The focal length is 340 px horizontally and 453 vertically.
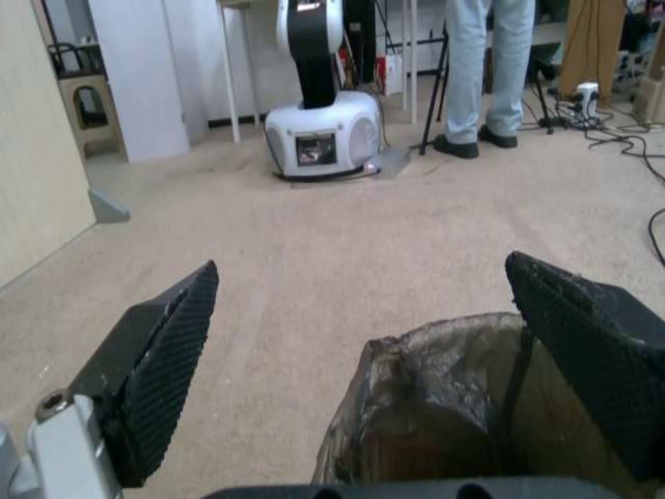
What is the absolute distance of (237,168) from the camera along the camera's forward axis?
1.559 meters

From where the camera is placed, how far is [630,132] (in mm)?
1498

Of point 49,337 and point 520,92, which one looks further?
point 520,92

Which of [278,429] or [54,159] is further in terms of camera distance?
[54,159]

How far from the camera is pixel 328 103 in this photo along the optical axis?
4.617 feet

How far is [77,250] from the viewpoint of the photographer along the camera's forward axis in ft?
3.352

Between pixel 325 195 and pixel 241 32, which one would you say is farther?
pixel 241 32

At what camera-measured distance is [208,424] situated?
513 millimetres

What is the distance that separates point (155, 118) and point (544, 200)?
1884 millimetres

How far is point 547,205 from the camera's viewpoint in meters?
1.013

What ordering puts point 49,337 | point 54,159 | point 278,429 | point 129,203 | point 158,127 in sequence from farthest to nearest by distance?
point 158,127
point 129,203
point 54,159
point 49,337
point 278,429

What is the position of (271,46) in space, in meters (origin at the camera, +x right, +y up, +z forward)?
(-0.401, 1.024, 2.228)

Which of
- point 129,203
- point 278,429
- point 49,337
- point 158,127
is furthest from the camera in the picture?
point 158,127

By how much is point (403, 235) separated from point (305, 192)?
1.477ft

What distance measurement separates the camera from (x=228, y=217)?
1.117 metres

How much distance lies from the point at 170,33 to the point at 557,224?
6.310 ft

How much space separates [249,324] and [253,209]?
52.6 cm

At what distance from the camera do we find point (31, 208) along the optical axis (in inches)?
37.36

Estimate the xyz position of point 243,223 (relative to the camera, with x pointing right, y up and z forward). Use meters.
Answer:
(-0.283, 0.070, 1.076)

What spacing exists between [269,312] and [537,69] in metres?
2.444

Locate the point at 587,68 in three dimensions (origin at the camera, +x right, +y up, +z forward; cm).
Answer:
(137.7, 74.9, 181.4)

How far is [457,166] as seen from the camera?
1.330 meters

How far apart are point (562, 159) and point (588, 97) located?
0.391 meters
